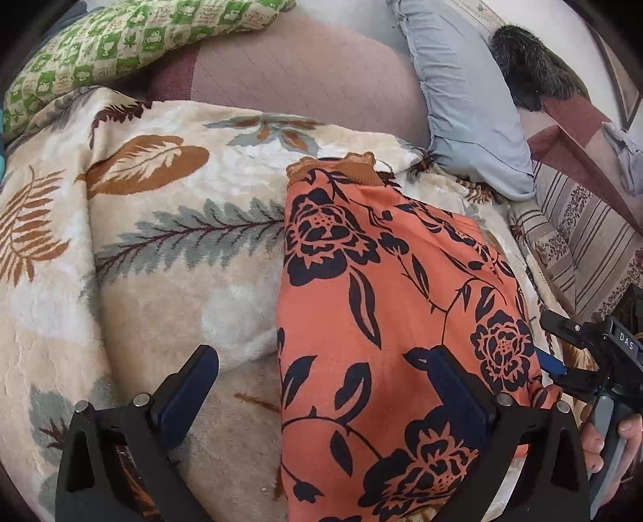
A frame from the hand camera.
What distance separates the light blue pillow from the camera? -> Approximately 11.3 in.
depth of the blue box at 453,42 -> No blue box in this image.
